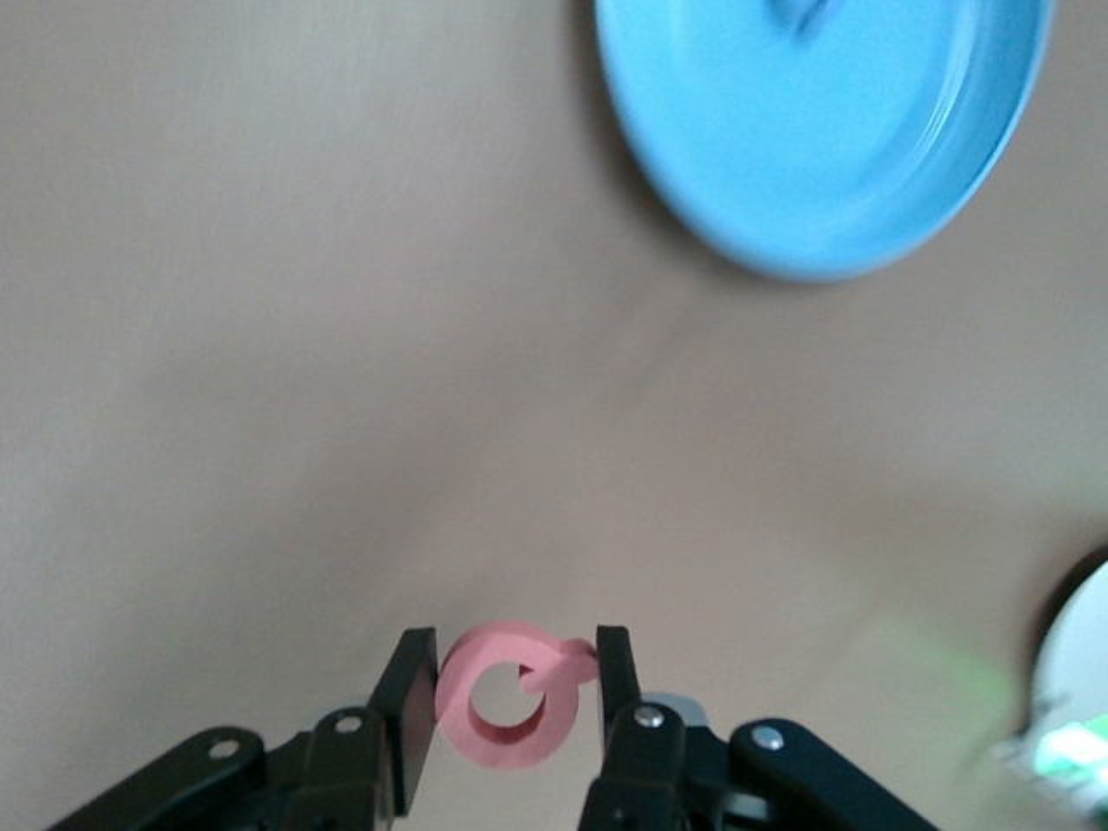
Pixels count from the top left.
(1) How far from the camera would you say the blue plate at (x=831, y=156) is (m)? Roughly is fine.
Solution: 0.27
(2) Grasp planning: width of the pink rounded capital letter at (x=466, y=707) (m)? Roughly is fine.
Solution: 0.03
(3) What's the camera depth reading for the pink rounded capital letter at (x=466, y=707) (m)? Roughly is fine.
Solution: 0.16
